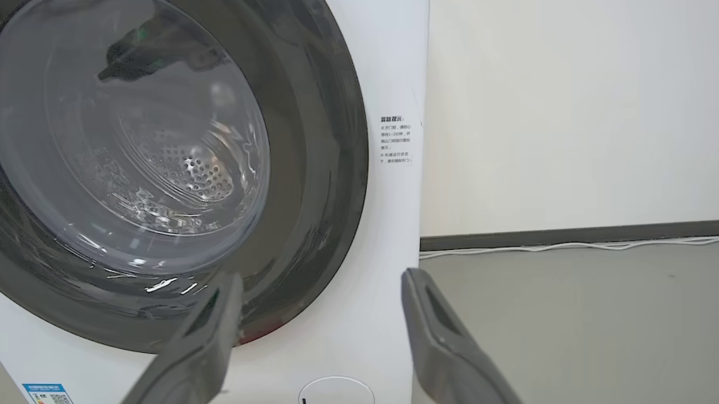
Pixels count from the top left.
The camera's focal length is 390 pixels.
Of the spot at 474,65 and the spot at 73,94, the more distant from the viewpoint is the spot at 474,65.
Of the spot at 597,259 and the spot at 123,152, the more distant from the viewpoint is the spot at 597,259.
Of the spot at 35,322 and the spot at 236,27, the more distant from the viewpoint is the spot at 35,322.
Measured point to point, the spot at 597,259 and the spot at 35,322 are 1.082 metres apart.
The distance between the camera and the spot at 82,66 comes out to 0.370 metres.
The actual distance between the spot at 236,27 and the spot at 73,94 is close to 0.217 metres.
